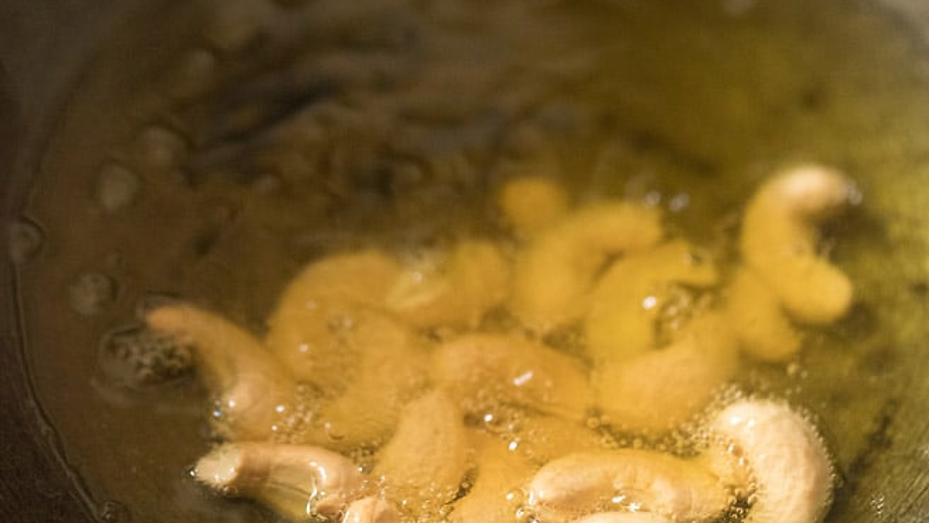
Would you say the spot at (x=837, y=232) lies more than 10 cm from where the camera is? Answer yes or no.
yes
How far into the scene is the oil bubble located at (x=142, y=358), counting from the camera? Answer in cm. Just the number.
21.8
Tell me the distance from the viewpoint to the spot at (x=26, y=289). Answer in cm. Just the number.
22.2
Say the depth of the spot at (x=504, y=218). Answer in cm. Just the number.
24.4
What's the depth of the spot at (x=434, y=300) in this frame? Answer in cm. Just the number.
22.7
What's the straight distance from the spot at (x=26, y=289) over to the oil bubble located at (x=142, y=358)? Answer in cm. Just the number.
2.0
